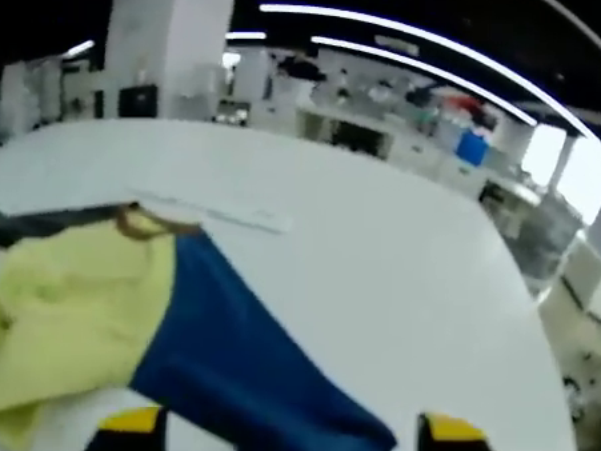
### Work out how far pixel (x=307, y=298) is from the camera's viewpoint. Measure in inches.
10.9

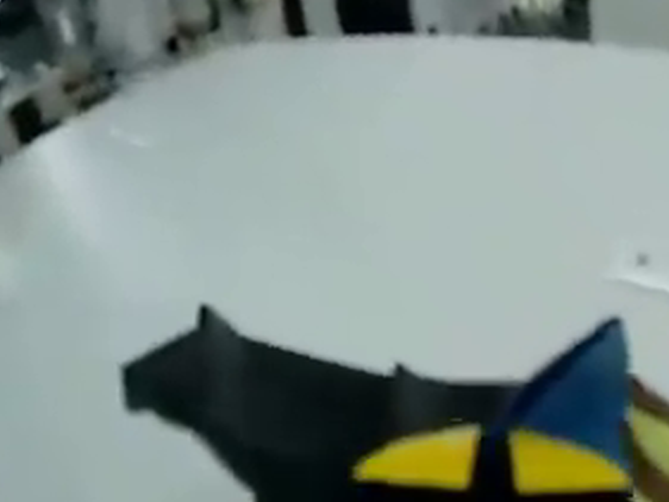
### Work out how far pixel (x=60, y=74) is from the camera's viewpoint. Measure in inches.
187.9

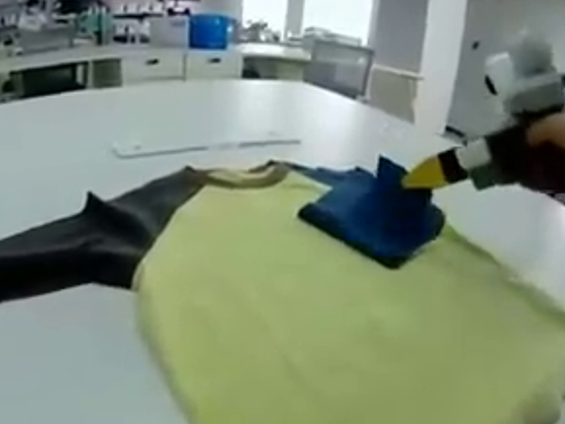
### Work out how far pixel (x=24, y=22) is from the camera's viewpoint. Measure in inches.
183.7

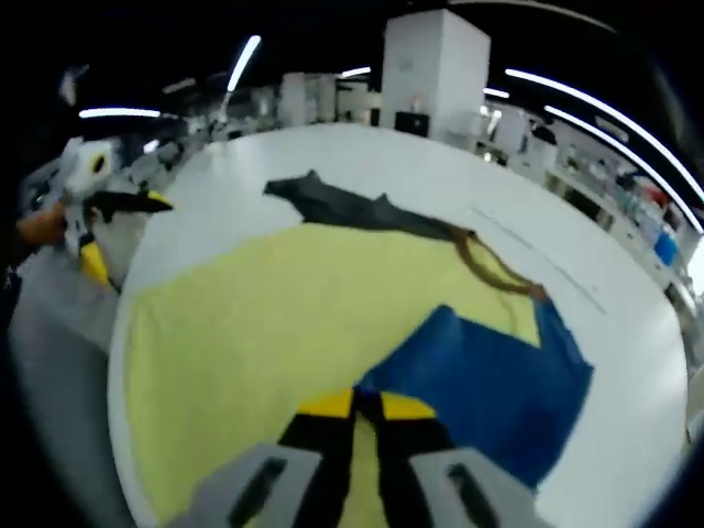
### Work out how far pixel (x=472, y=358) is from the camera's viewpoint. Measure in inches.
6.1

